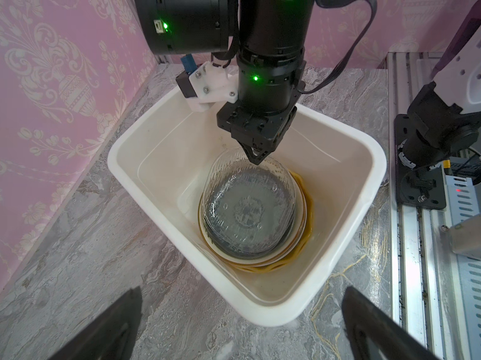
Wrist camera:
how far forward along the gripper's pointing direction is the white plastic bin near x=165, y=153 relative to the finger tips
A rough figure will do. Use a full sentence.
In the gripper's forward direction, the gap from the tips to the white plastic bin near x=165, y=153 measures 12 inches.
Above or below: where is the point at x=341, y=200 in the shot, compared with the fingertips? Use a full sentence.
The point at x=341, y=200 appears above the fingertips in the shot.
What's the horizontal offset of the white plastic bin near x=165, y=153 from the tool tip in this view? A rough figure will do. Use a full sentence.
The side-to-side move that centers the gripper on the white plastic bin near x=165, y=153 is 6 inches to the left.
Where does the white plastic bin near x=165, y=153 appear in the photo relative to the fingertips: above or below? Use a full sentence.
The white plastic bin near x=165, y=153 appears above the fingertips in the photo.
